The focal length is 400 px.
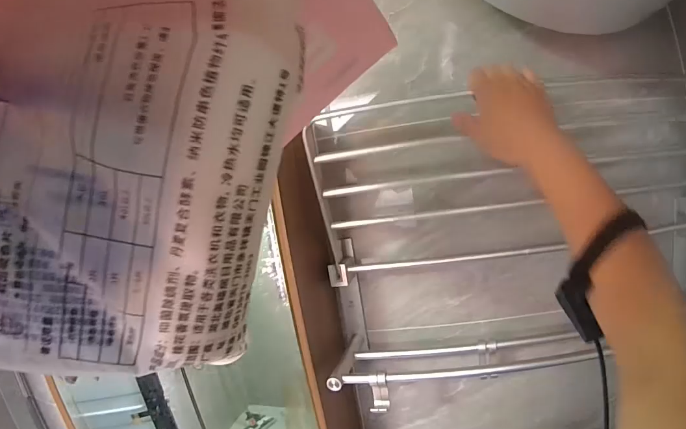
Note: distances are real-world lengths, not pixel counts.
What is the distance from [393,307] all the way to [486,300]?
0.462 feet

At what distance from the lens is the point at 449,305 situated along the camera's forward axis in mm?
568

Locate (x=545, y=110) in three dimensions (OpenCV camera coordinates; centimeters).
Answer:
(20.5, -10.5, 35.7)

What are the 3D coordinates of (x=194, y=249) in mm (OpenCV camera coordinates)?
(-45, 11, 116)

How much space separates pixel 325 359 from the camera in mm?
509

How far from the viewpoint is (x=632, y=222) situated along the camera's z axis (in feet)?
0.913

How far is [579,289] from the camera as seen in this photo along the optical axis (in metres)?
0.303

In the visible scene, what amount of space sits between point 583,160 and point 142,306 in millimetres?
347

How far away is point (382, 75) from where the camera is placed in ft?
1.801

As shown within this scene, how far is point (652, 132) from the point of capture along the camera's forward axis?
43.2cm

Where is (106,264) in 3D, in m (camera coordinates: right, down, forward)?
(-0.070, 0.015, 0.103)

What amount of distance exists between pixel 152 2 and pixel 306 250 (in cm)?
41.5

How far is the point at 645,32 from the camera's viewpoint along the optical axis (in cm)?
39.0

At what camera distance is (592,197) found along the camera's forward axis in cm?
28.9

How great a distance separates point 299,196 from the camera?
1.578ft
